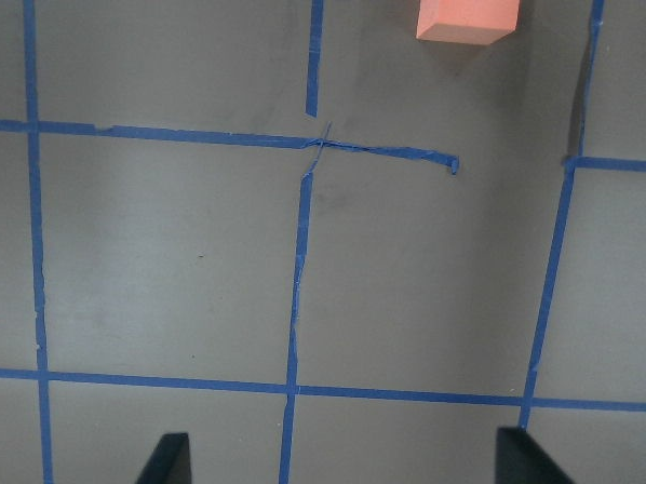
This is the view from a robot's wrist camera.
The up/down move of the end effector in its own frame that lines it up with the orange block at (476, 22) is 8 in up.
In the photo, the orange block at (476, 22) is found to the right of the gripper.
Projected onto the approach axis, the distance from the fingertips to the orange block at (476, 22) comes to 9 in.
